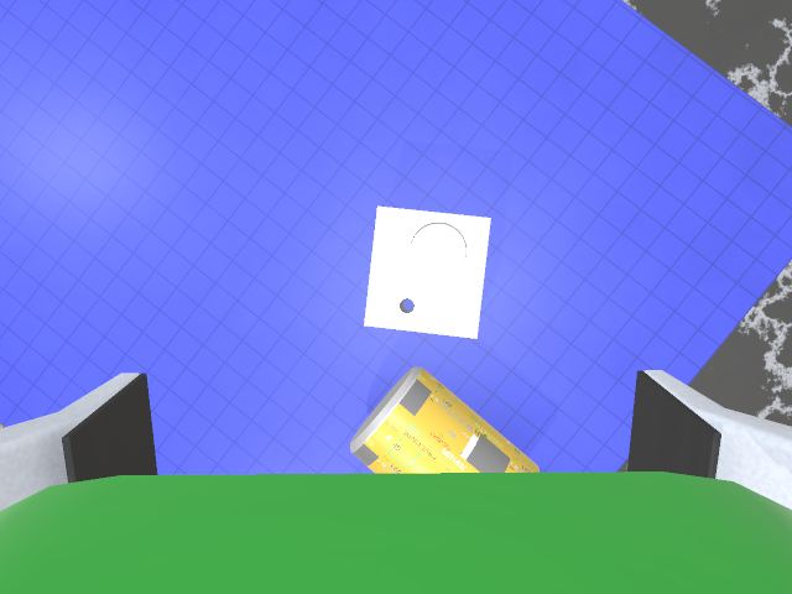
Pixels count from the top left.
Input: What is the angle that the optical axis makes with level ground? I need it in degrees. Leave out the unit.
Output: 87
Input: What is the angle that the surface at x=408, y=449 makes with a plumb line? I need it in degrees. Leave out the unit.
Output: 86
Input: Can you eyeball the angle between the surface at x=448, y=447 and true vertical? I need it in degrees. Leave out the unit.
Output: 68
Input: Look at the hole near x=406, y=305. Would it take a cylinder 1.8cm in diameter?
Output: no
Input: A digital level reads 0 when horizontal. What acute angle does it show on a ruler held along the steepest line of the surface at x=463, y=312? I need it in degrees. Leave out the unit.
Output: 0
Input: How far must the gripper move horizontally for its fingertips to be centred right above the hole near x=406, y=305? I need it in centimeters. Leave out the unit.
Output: 1.8
